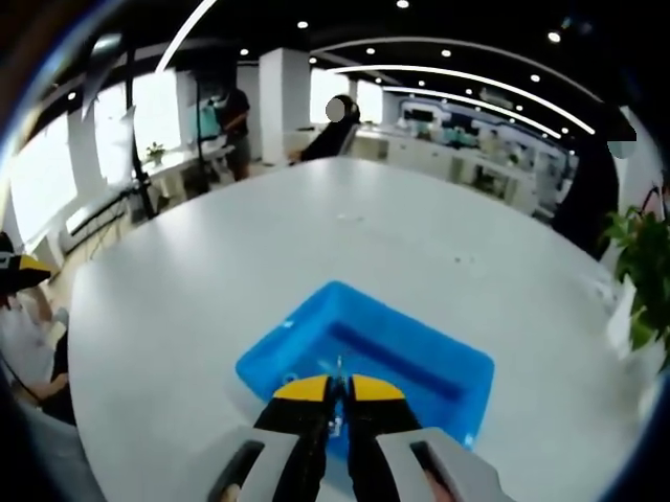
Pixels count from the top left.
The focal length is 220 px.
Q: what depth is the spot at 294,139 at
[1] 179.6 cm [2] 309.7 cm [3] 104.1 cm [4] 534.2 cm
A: [2] 309.7 cm
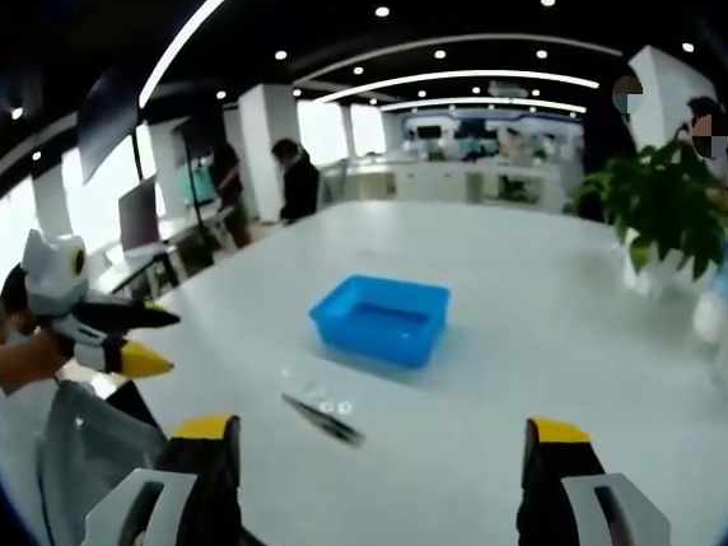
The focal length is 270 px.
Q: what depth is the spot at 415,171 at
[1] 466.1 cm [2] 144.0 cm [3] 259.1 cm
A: [3] 259.1 cm
